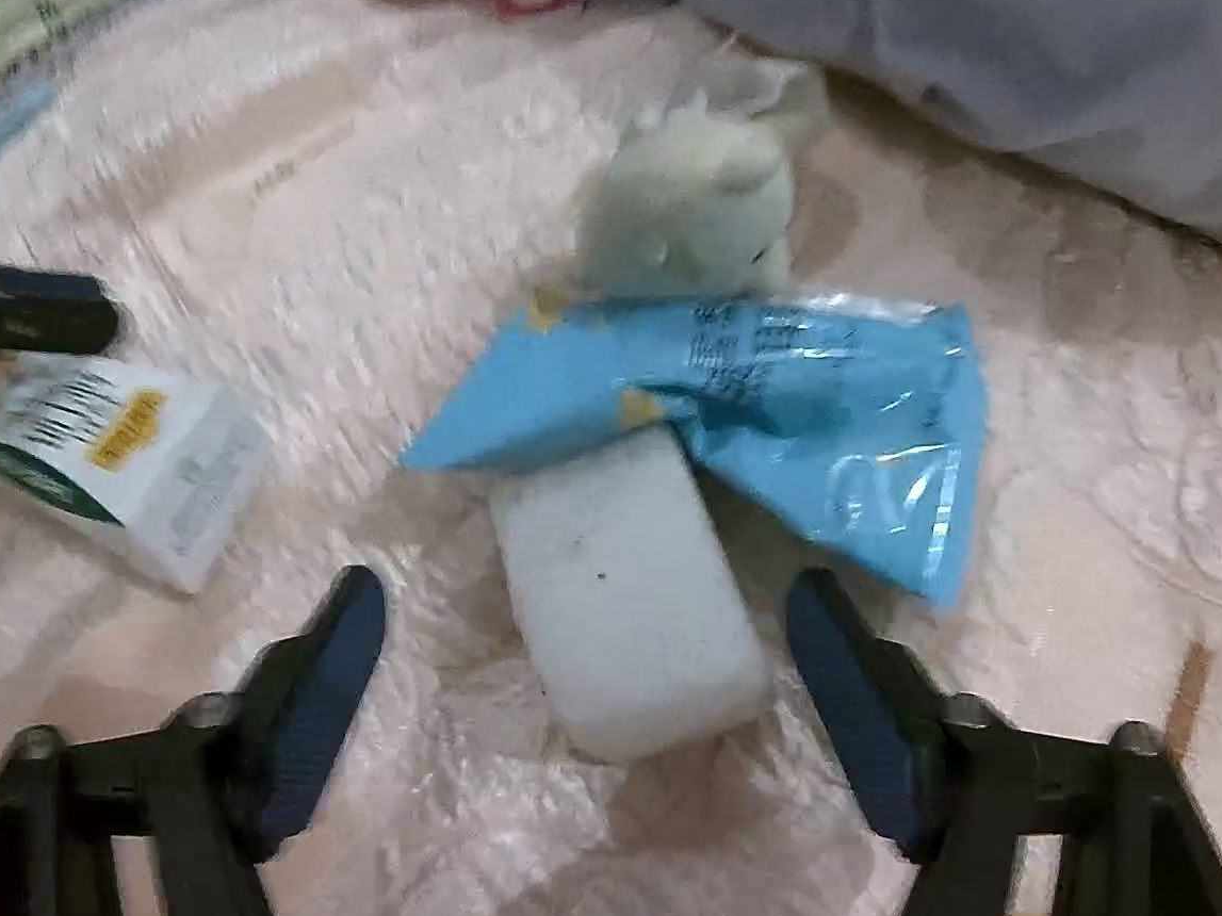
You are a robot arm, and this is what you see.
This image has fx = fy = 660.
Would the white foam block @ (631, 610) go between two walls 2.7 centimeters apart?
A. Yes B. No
B
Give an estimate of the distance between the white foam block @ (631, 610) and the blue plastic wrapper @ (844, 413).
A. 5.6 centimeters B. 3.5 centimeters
A
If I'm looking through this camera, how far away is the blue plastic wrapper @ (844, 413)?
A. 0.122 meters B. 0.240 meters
A
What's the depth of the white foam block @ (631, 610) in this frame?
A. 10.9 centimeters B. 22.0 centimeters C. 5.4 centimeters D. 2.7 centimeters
A
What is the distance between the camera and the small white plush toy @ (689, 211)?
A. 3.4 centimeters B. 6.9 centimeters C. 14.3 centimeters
C
